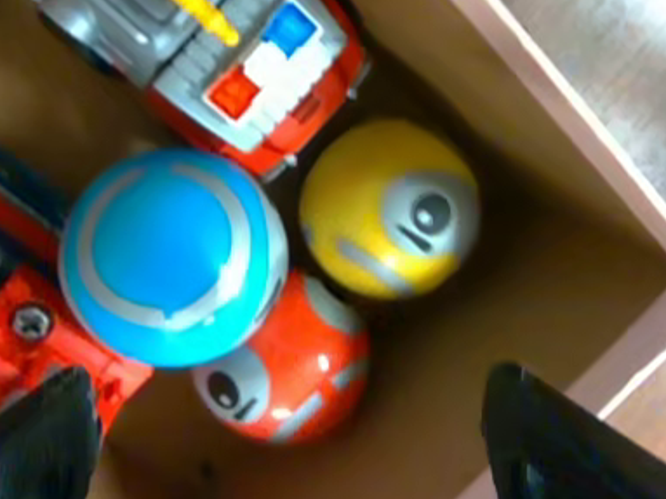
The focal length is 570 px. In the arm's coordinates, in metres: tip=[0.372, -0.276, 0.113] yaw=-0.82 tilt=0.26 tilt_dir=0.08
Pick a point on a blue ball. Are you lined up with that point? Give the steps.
Blue ball: at (173, 268)
Going straight down, the gripper lands at: (262, 286)
Gap right in the picture ≈ -0.021 m
Gap up in the picture ≈ 0.006 m
Picture right, in the arm's axes = (cos(yaw), sin(yaw)) = (cos(-0.82), sin(-0.82)) = (0.682, -0.731)
Picture up, in the arm's axes = (-sin(yaw), cos(yaw)) = (0.731, 0.682)
Move = gap right × picture right + gap up × picture up = -0.021 × (0.682, -0.731) + 0.006 × (0.731, 0.682) = (-0.010, 0.019) m
Target = tip + move = (0.372, -0.276) + (-0.010, 0.019) = (0.362, -0.257) m
Length of the move = √((-0.010)² + 0.019²) = 0.021 m
Lined up (within 0.02 m)? 0.021 ≥ 0.02, so no
